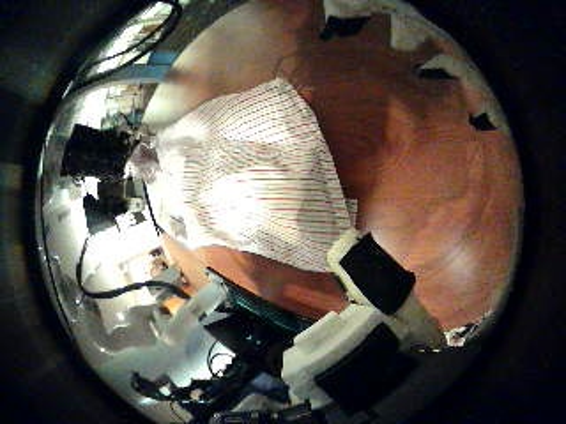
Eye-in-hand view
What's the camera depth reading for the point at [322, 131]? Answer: 0.104 meters
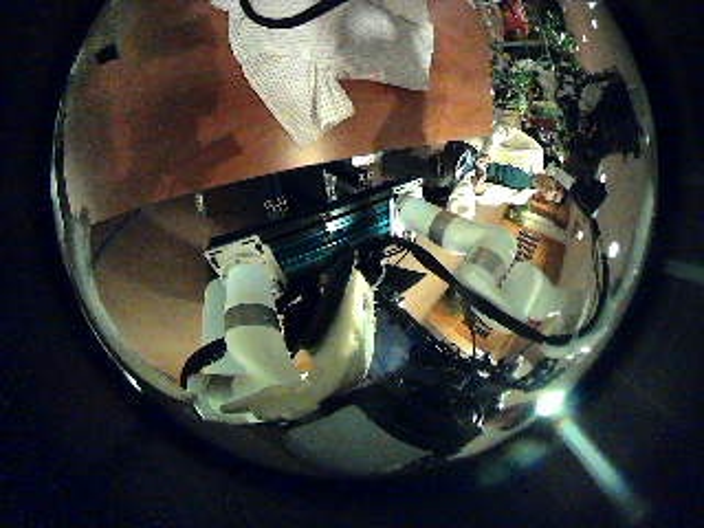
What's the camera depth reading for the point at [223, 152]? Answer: 0.196 meters
